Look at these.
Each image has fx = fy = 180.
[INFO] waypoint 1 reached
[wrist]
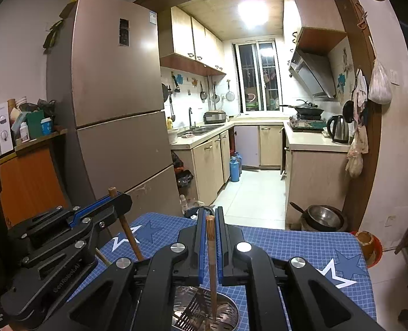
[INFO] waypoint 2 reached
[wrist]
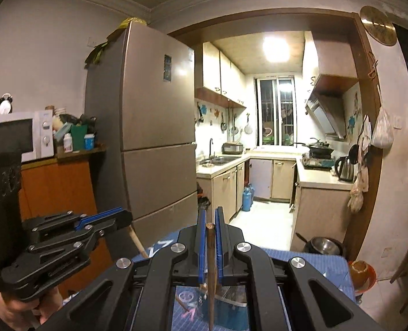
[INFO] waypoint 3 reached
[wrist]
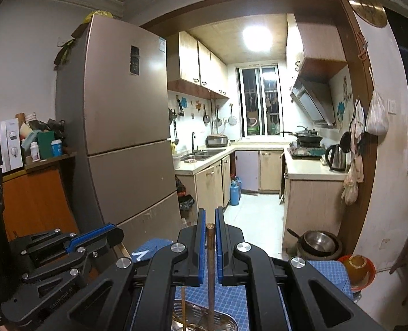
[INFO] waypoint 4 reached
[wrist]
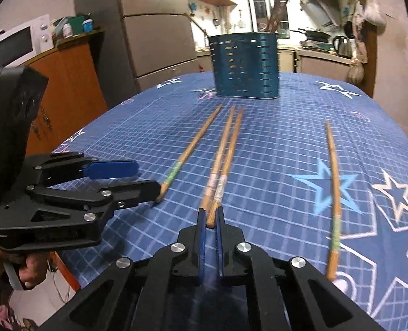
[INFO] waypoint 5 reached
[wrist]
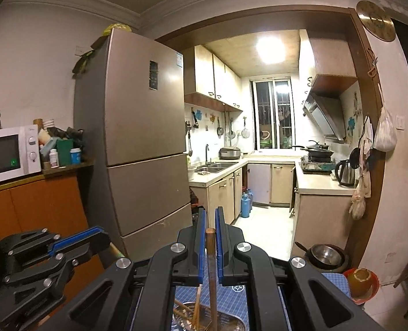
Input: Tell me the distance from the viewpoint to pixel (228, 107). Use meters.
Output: 2.63
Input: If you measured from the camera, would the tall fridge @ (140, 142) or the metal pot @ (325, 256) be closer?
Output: tall fridge
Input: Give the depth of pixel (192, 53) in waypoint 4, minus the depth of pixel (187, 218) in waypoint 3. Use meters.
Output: -0.60
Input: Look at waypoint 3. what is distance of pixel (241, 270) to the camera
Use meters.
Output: 0.07
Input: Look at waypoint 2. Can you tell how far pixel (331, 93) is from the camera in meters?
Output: 1.46
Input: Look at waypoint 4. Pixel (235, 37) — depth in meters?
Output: 0.27
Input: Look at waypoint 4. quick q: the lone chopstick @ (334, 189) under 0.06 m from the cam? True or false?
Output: False.
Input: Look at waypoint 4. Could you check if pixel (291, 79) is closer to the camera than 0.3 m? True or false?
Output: False.
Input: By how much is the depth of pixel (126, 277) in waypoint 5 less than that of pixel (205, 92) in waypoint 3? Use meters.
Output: 2.32
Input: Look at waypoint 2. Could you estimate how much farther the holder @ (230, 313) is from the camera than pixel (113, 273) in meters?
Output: 0.21
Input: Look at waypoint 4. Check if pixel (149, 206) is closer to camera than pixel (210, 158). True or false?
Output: True.
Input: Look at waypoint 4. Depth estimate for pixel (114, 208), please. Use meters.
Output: 0.11
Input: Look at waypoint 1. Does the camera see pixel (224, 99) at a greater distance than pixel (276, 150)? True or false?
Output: True.
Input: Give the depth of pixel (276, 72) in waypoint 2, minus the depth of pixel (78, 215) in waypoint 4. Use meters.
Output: 2.66
